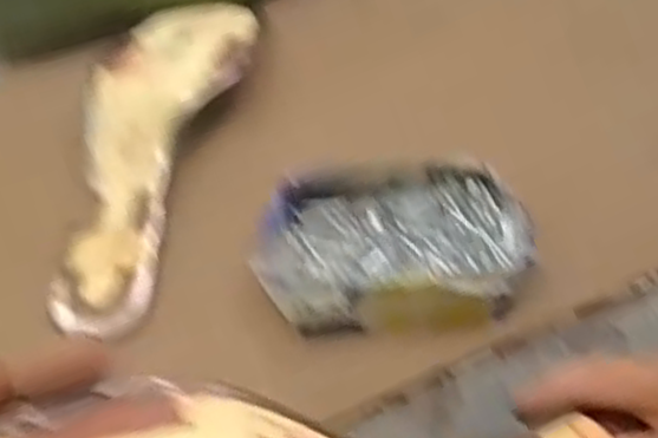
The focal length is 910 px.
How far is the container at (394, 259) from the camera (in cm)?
44.7
